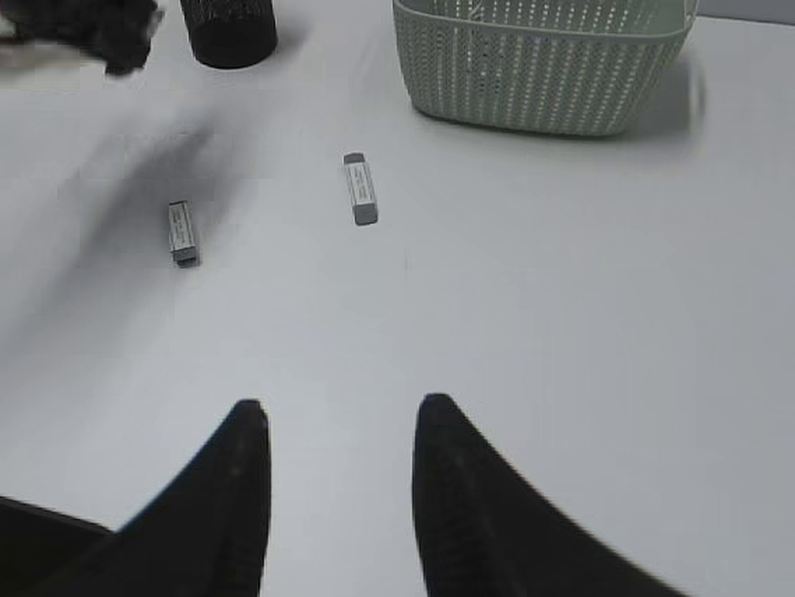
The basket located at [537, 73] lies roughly 0.398m from the fingertips.
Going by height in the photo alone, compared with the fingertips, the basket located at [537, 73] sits higher.
